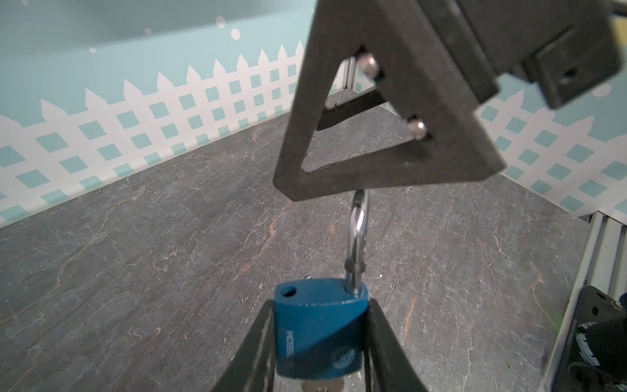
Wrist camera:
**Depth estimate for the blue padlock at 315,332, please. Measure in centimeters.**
8.4 centimeters.

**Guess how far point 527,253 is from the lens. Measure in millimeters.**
399 millimeters.

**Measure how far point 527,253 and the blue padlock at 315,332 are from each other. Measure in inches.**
19.7 inches.

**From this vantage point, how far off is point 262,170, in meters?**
0.506 meters.

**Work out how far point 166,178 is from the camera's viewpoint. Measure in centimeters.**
47.7 centimeters.

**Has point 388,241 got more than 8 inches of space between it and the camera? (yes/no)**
Yes.

